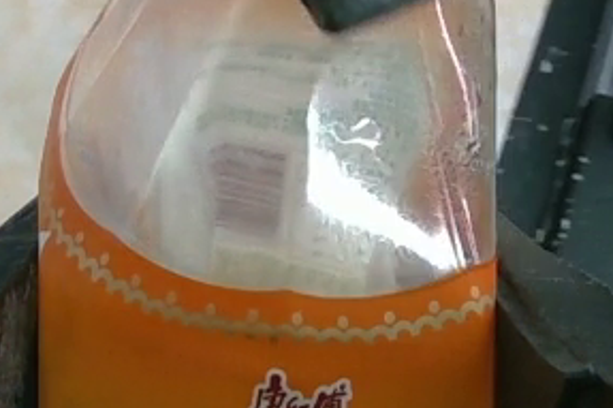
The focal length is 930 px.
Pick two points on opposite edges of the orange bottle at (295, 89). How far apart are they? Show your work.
Real size: about 4.9 cm
Endpoints: (60, 89), (494, 89)
Apparent size = 494 - 60 = 434 px
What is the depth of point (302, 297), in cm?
9.0
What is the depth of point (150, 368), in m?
0.09
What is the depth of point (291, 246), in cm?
9.0
